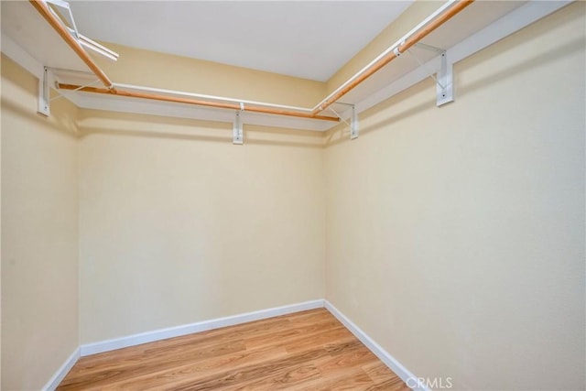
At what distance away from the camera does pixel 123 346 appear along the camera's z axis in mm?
1837

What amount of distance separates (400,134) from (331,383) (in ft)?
5.63

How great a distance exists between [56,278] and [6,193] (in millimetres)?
670

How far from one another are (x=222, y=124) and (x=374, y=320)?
2.10 metres

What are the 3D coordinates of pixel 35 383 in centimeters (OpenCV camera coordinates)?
(-146, 106, 129)

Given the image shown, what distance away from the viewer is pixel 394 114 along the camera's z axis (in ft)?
5.24

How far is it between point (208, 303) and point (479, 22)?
2626 mm

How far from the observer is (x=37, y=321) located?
1.31 m

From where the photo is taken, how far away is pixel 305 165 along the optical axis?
7.95ft

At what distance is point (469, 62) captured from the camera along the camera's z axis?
3.78 feet

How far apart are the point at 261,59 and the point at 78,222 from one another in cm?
198

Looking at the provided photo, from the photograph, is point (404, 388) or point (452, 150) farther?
point (404, 388)

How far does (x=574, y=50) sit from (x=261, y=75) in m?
2.03

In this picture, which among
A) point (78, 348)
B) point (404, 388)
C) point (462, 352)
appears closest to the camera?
point (462, 352)

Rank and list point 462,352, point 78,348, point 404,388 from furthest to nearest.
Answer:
point 78,348
point 404,388
point 462,352

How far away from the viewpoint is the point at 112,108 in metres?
1.79

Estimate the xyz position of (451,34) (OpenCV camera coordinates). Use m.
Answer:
(0.78, -0.79, 1.12)

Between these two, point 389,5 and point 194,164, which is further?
point 194,164

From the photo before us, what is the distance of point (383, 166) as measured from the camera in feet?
5.55

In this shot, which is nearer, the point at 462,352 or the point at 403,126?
the point at 462,352

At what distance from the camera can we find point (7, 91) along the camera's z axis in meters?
1.13

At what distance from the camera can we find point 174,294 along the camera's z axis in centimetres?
198

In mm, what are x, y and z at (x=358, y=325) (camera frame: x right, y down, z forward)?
(569, 1129, 1979)
